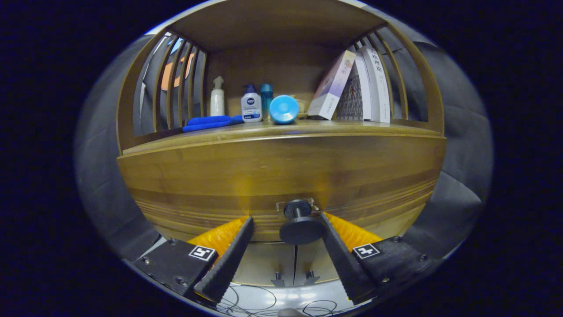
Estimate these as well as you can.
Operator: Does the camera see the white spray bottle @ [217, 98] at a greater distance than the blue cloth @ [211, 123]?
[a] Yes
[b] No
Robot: [a] Yes
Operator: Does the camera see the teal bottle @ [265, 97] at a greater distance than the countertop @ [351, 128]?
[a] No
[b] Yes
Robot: [b] Yes
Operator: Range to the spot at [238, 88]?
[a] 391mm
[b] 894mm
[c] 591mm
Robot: [a] 391mm
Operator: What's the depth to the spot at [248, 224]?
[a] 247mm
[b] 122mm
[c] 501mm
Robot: [b] 122mm
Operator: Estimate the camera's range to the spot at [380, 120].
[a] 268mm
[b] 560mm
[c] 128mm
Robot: [a] 268mm
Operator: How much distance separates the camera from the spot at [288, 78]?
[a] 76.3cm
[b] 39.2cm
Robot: [b] 39.2cm
